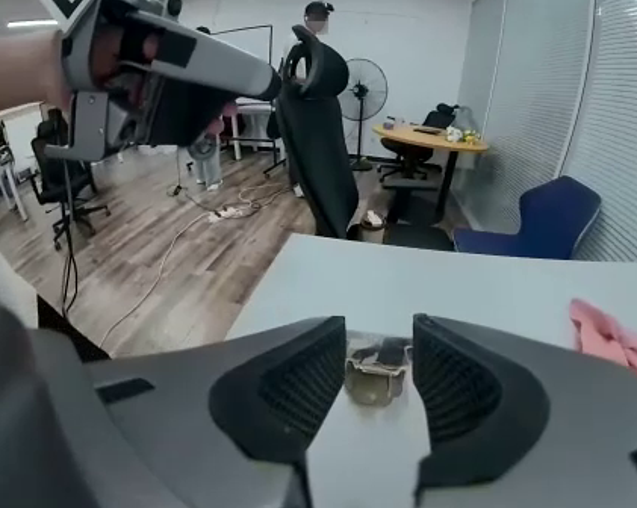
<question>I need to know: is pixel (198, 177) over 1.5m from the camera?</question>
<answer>Yes.</answer>
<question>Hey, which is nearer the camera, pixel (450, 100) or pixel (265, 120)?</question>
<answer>Pixel (450, 100).</answer>
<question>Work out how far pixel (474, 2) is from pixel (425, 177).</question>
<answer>Roughly 2.34m.</answer>
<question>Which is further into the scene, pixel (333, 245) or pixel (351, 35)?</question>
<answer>Pixel (351, 35).</answer>
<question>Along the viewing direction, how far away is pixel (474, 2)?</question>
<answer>Roughly 1.21m.</answer>
